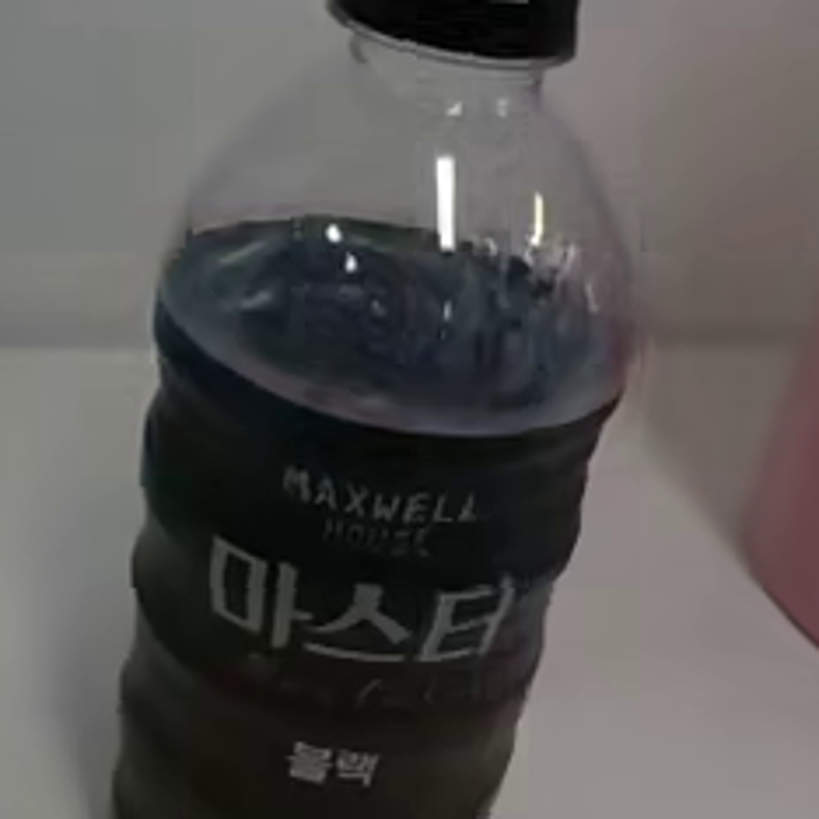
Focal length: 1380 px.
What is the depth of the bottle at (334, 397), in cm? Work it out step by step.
Actual size ~ 6.2 cm
Opposite edges: (156, 343), (585, 474)
Apparent size = sqrt((585 - 156)**2 + (474 - 343)**2) = 449 px
Distance from the camera = focal length * actual size / apparent size = 1380 * 6.2 / 449 = 19.1 cm
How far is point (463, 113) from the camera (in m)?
0.17
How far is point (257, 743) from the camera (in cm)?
20.4
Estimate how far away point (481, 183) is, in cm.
17.3
